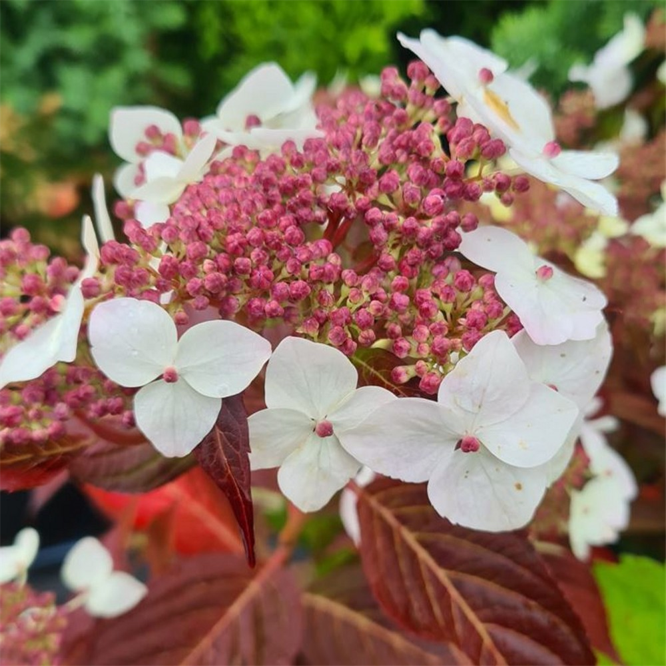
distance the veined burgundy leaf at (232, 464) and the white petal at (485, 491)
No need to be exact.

Best guess: 0.05 meters.

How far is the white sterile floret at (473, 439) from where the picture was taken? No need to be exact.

It's roughly 0.20 meters from the lens.

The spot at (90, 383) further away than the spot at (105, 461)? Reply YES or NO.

NO

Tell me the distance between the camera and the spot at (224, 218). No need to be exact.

Close to 0.20 meters.

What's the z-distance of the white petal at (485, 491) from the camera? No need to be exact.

I'd say 0.20 meters.

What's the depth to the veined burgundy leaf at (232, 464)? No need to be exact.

The camera is 0.19 meters from the veined burgundy leaf at (232, 464).

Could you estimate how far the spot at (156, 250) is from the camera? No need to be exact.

That's 0.20 meters.

